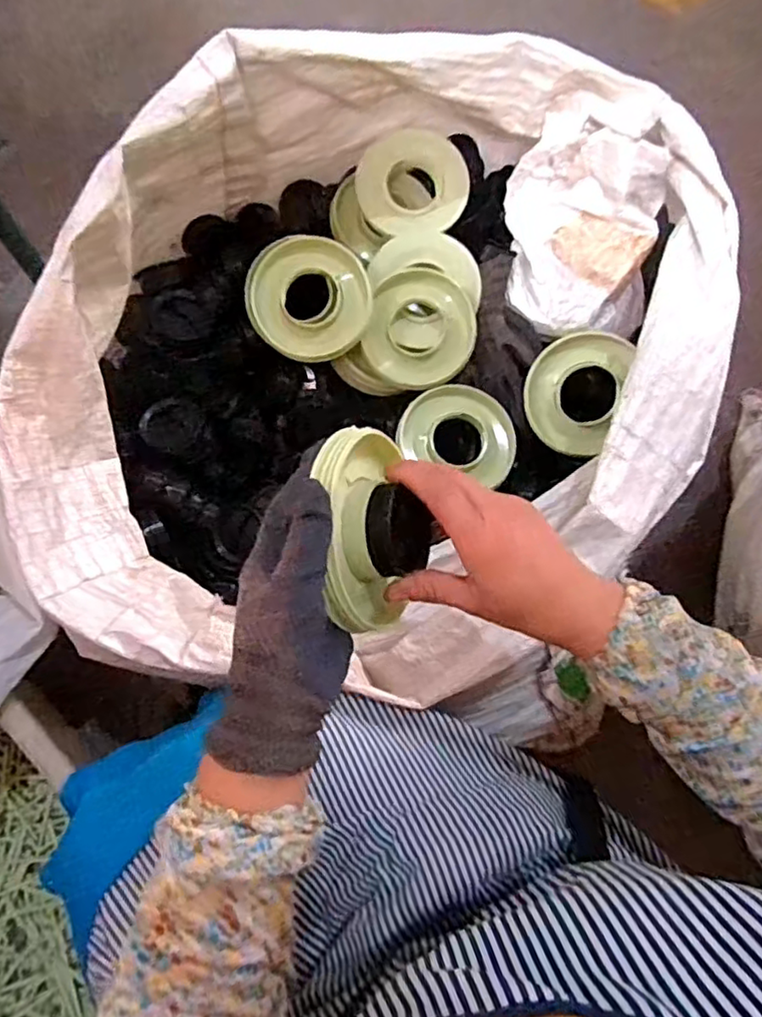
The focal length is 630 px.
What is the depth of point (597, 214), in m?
0.614
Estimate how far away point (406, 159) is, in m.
0.730
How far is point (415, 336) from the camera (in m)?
0.709
